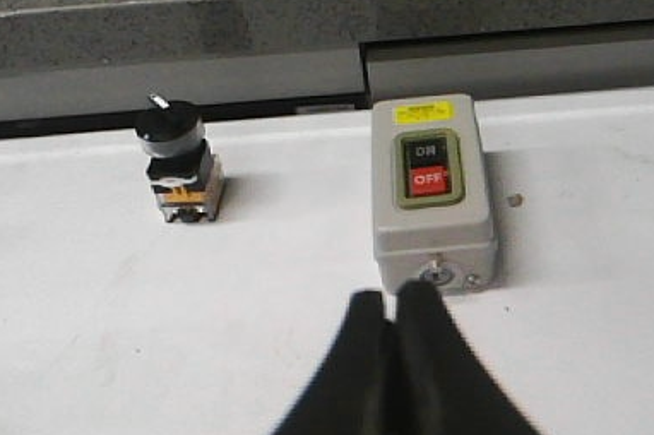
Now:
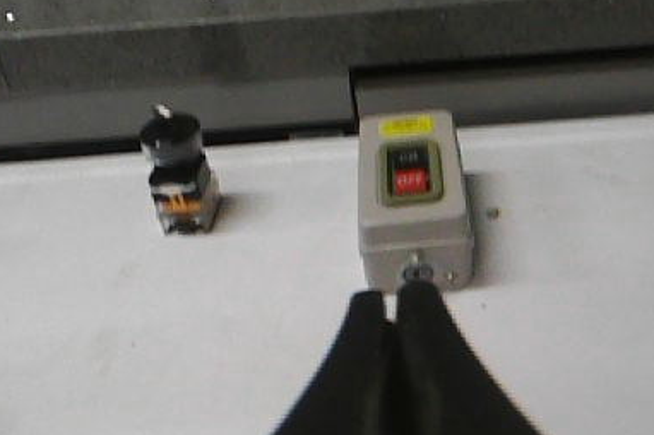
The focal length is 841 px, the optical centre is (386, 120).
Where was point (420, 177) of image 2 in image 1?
[438, 175]
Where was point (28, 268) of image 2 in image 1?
[25, 263]
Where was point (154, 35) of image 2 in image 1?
[150, 10]
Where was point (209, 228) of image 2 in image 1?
[214, 216]
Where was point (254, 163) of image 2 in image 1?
[260, 143]
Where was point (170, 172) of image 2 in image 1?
[169, 163]
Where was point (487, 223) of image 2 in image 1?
[509, 212]
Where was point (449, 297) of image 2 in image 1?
[465, 298]
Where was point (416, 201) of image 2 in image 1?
[435, 203]
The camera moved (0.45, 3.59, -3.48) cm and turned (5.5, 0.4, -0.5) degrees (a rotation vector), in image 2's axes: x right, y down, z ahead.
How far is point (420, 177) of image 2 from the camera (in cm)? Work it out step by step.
Match in image 1: (438, 175)
Lens distortion: small
Corrected for the turn = (438, 175) rotated by (-5.5, -0.4, 0.5) degrees = (432, 257)
Parallax in y = 257 - 177 = 80 px
Pixels from centre = 257 - 120 = 137 px
Depth = (focal length * move down - pixels from centre * move ahead) / parallax = (841 * 3.59 - 137 * (-3.48)) / 80 = (3019.19 - (-476.76)) / 80 = 3495.95 / 80 = 43.7 cm
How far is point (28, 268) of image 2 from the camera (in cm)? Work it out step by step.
Match in image 1: (25, 263)
Lens distortion: small
Corrected for the turn = (25, 263) rotated by (-5.5, -0.4, 0.5) degrees = (9, 345)
Parallax in y = 345 - 268 = 77 px
Pixels from centre = 345 - 120 = 225 px
Depth = (focal length * move down - pixels from centre * move ahead) / parallax = (841 * 3.59 - 225 * (-3.48)) / 77 = (3019.19 - (-783)) / 77 = 3802.19 / 77 = 49.4 cm
